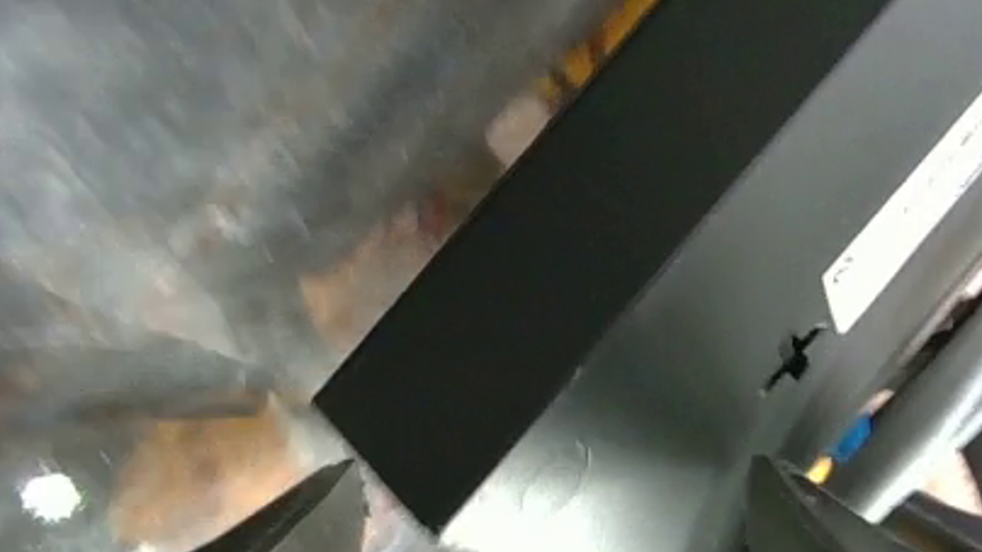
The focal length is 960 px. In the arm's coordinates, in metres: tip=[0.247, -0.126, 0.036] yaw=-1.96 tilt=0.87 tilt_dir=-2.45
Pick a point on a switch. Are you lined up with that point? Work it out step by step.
Switch: at (742, 132)
Going straight down, the gripper lands at: (550, 473)
Gap right in the image ≈ 0.037 m
Gap up in the image ≈ 0.051 m
Image right, in the arm's axes = (cos(yaw), sin(yaw)) = (cos(-1.96), sin(-1.96)) = (-0.379, -0.925)
Image up, in the arm's axes = (-sin(yaw), cos(yaw)) = (0.925, -0.379)
Move = gap right × image right + gap up × image up = 0.037 × (-0.379, -0.925) + 0.051 × (0.925, -0.379) = (0.033, -0.054) m
Target = tip + move = (0.247, -0.126) + (0.033, -0.054) = (0.280, -0.180) m
Length of the move = √(0.033² + (-0.054)²) = 0.063 m
Lined up (within 0.02 m)? 0.063 ≥ 0.02, so no
